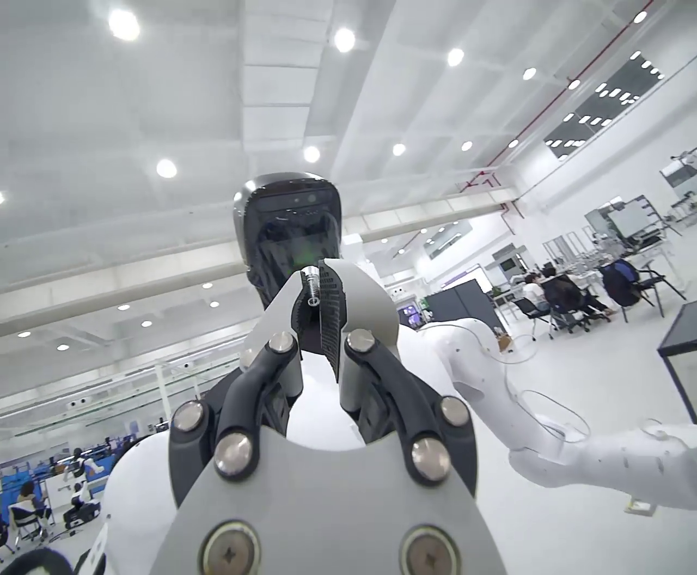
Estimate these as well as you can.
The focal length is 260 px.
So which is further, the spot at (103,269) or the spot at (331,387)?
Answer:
The spot at (103,269)
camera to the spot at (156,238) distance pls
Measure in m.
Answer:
4.03 metres
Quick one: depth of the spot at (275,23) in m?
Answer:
2.30 metres
